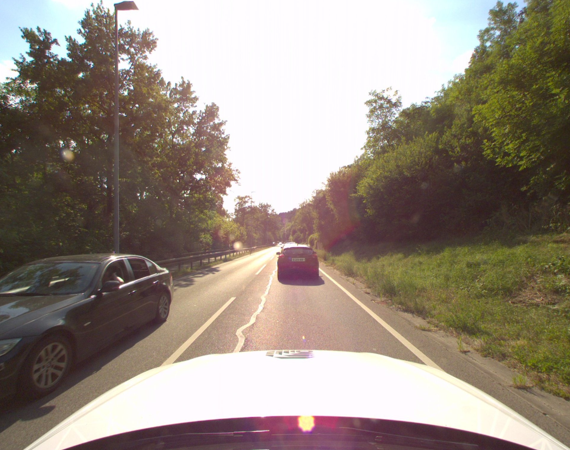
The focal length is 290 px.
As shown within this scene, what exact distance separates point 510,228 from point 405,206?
5999 mm

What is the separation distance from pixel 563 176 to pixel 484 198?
282cm

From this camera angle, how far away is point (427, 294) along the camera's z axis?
282 inches

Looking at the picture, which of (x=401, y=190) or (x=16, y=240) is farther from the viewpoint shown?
(x=401, y=190)

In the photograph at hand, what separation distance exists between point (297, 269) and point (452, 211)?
7.70m

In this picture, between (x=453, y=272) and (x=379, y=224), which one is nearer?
(x=453, y=272)

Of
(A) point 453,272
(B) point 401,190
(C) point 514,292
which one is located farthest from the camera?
(B) point 401,190

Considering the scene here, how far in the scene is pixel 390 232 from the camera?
1901cm

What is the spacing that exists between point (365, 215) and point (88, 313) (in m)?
16.8

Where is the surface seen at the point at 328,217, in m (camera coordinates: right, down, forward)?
(5.27, -0.81, 35.06)

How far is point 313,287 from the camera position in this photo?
381 inches

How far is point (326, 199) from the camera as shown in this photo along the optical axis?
33666 mm

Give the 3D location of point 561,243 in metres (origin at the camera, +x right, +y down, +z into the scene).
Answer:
(7.08, 0.47, 7.39)

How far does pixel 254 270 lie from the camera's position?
16210mm

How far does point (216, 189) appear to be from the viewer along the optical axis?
3203cm

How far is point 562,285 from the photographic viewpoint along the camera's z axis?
5107 millimetres

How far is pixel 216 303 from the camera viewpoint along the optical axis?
725 cm

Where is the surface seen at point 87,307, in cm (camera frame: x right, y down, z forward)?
(-309, 128, 447)

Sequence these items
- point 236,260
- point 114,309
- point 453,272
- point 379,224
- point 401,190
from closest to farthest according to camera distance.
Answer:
point 114,309 → point 453,272 → point 401,190 → point 379,224 → point 236,260

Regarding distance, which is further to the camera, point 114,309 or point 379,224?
point 379,224

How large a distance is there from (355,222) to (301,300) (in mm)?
18019

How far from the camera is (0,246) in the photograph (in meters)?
9.23

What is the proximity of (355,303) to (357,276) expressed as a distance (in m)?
5.40
